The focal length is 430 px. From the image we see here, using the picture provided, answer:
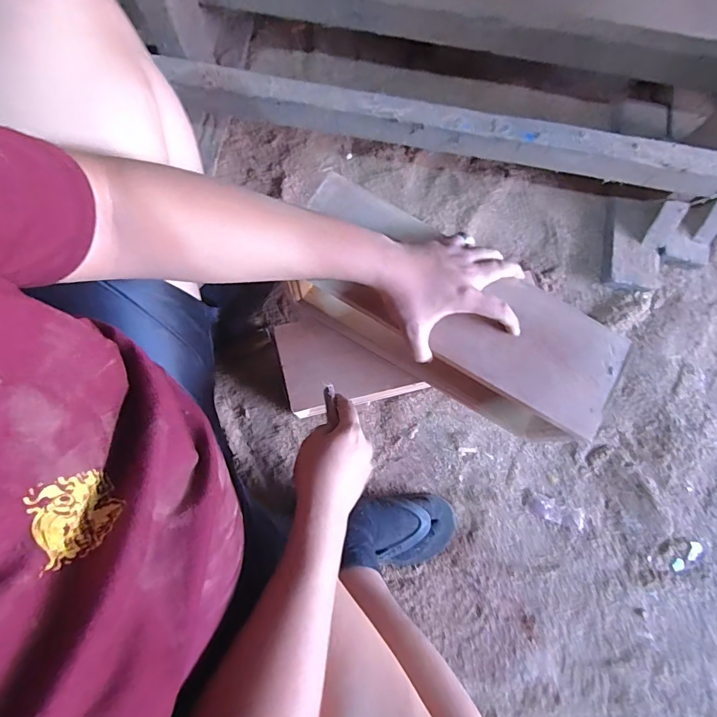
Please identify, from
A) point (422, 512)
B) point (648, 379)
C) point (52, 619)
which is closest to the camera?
point (52, 619)

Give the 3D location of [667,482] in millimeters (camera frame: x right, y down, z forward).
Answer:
(527, 211, 725)

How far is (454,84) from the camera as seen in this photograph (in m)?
0.829

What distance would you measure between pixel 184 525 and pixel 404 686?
0.249 metres

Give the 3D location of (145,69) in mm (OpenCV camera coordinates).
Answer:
(-191, -259, 381)

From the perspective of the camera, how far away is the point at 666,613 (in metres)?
0.691

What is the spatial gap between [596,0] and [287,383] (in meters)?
0.766

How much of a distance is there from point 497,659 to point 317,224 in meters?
0.723

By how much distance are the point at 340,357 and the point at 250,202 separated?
288 millimetres

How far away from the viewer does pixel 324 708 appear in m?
0.348

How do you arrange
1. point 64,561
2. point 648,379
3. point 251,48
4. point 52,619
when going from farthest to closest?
point 251,48, point 648,379, point 64,561, point 52,619

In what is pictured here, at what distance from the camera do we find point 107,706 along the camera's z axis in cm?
19.5

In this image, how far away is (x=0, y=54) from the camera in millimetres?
322

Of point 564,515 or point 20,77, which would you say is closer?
point 20,77

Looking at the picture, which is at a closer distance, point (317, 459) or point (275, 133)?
point (317, 459)

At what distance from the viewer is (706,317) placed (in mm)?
766

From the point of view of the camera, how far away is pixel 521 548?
2.343 ft

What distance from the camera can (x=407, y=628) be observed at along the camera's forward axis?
47.2 cm

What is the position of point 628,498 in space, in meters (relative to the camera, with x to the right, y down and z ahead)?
(0.461, 0.238, 0.724)

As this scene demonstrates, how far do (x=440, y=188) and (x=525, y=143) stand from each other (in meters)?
0.223

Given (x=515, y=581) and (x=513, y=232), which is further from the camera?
(x=513, y=232)

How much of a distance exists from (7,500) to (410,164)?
785 mm

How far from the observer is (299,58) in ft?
2.762
